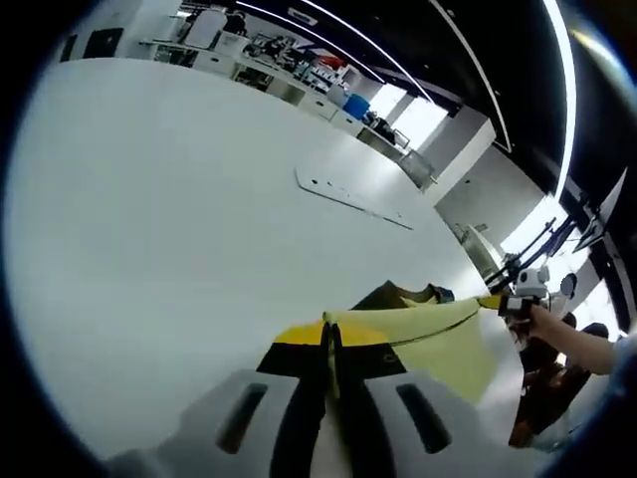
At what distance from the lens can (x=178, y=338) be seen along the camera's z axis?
89 millimetres

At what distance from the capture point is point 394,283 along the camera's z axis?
0.259 m

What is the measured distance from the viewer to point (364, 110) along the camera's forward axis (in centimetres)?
203.6

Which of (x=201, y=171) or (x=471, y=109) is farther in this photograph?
(x=471, y=109)

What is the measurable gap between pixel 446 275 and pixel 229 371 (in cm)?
43.1

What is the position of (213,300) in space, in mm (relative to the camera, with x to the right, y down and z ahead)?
(-77, 44, 121)

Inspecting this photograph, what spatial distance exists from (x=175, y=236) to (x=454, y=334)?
351mm

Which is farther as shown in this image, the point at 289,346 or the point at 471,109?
the point at 471,109

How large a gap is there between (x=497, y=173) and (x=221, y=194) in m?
5.254

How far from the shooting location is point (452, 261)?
19.37 inches

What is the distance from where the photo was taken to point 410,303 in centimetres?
23.6

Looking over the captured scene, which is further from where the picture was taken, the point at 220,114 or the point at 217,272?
the point at 220,114

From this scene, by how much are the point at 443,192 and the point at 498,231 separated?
152.8 cm

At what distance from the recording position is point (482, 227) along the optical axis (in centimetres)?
258.6

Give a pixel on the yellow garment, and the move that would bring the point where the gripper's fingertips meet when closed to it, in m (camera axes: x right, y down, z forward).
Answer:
[438, 339], offset (0.137, 0.077, 0.084)

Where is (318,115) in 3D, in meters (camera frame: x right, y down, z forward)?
(-0.106, -1.225, 1.913)

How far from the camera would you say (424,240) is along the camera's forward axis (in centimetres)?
44.9

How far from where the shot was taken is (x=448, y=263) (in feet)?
1.498
